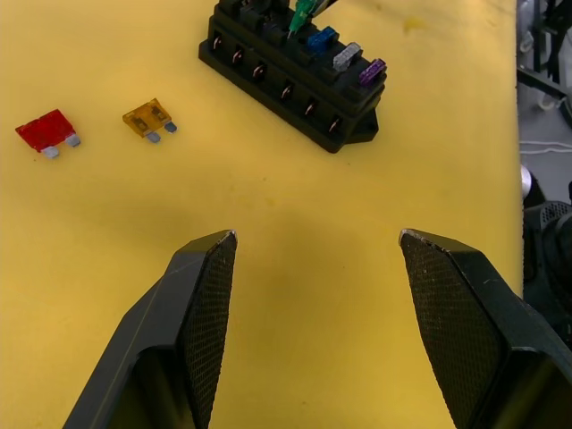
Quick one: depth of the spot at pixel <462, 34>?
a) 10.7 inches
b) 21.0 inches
a)
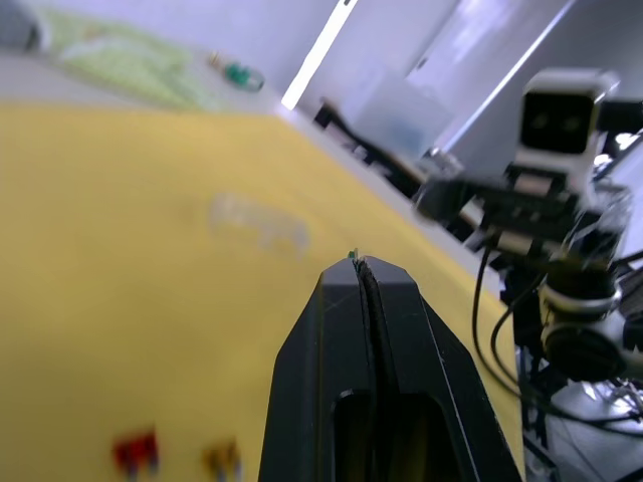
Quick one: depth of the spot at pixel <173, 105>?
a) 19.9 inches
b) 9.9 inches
a)
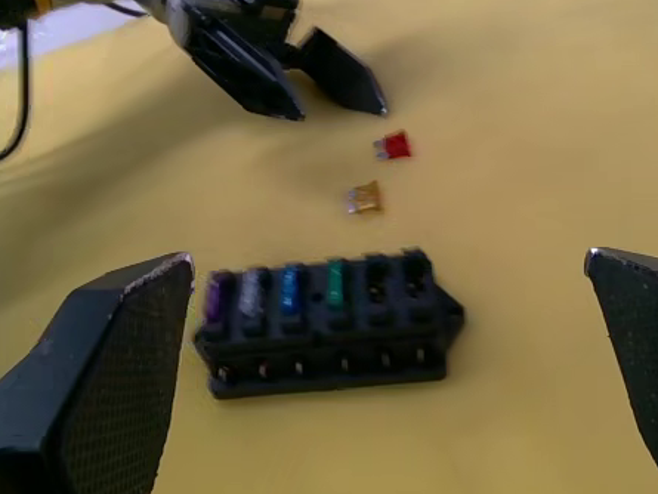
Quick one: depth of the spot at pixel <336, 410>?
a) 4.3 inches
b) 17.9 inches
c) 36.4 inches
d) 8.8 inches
d)
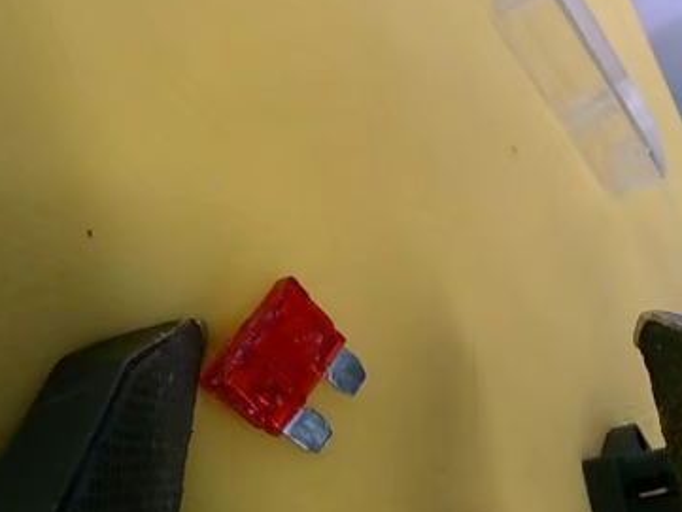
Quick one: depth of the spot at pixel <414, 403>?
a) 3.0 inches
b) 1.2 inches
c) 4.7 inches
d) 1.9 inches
c)
